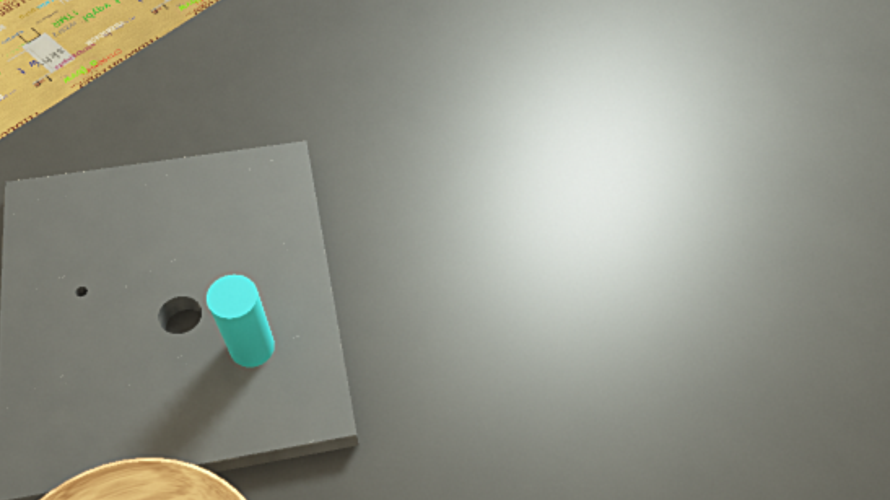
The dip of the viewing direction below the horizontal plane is 57°.
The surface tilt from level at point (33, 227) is 0°.
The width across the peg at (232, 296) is 2.3cm.
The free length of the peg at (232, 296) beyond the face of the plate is 5.4cm.
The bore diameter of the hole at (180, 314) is 2.3cm.
